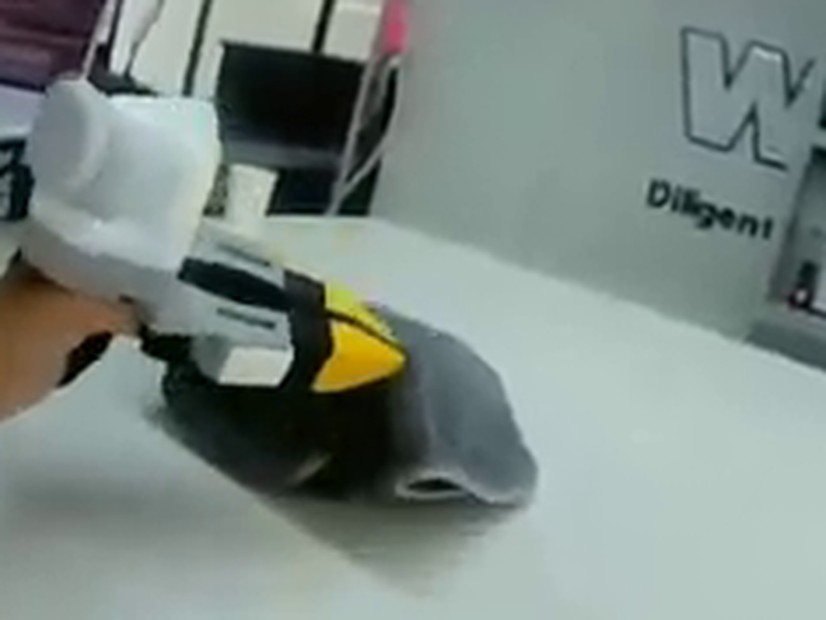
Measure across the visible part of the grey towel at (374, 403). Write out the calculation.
Actual span ≈ 21.2 cm
Edges: (165, 391), (511, 412)
Span in the image = sqrt((511 - 165)^2 + (412 - 391)^2) = 347 px
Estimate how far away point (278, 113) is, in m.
3.441
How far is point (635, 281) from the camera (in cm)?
282.1
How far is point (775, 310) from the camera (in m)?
2.122
